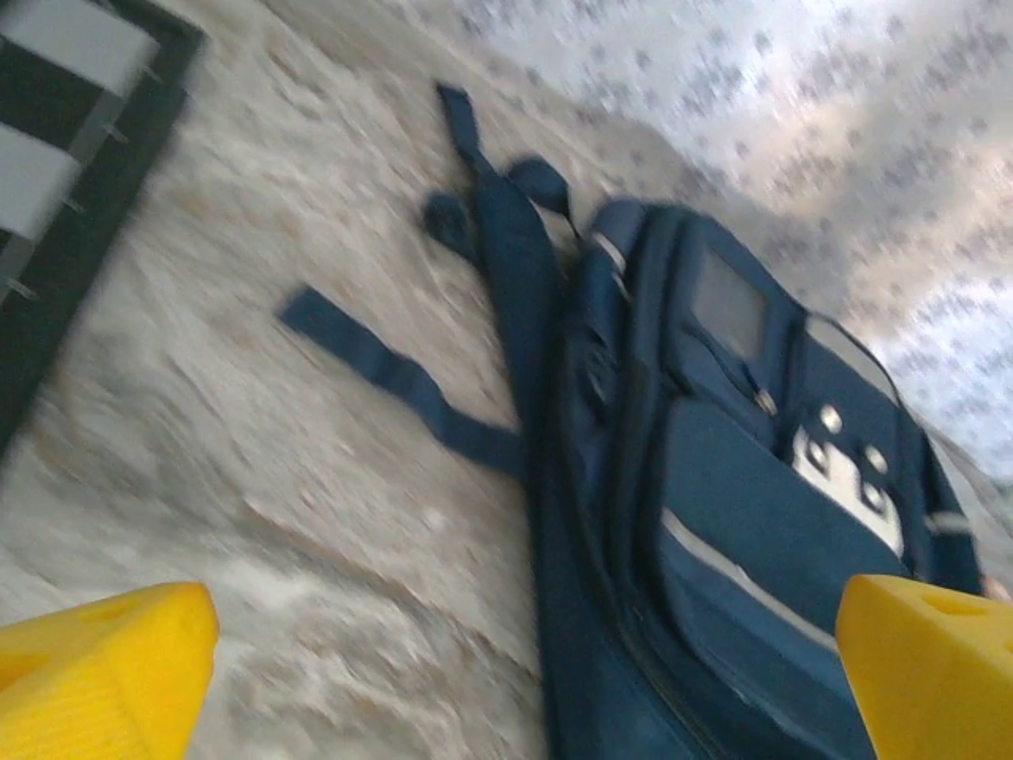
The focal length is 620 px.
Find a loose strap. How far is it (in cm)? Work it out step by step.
Position in the image: (396, 380)
Edges: (288, 301), (521, 470)
Apparent size = √((521 - 288)² + (470 - 301)²) = 288 px
Physical size ≈ 14.8 cm
Depth = focal length × physical size / apparent size = 620 × 14.8 / 288 = 31.9 cm
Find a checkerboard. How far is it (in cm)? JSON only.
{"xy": [64, 143], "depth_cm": 22.8}
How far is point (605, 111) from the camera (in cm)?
51.6
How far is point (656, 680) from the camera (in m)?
0.257
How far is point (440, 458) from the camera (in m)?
0.316
